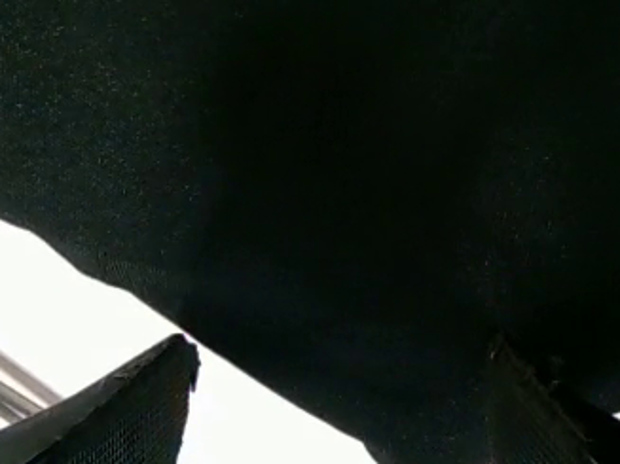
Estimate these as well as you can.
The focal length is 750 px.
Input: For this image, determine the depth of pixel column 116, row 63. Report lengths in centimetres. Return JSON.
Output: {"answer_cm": 12.0}
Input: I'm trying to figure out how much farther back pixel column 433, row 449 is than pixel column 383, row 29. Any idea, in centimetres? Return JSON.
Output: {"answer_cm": 5.3}
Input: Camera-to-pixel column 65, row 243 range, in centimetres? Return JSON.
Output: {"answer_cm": 14.9}
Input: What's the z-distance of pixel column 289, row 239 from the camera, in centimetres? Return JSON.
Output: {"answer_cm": 13.4}
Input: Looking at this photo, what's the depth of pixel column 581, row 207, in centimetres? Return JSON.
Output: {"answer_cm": 11.5}
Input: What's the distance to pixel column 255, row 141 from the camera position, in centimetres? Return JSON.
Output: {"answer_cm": 12.3}
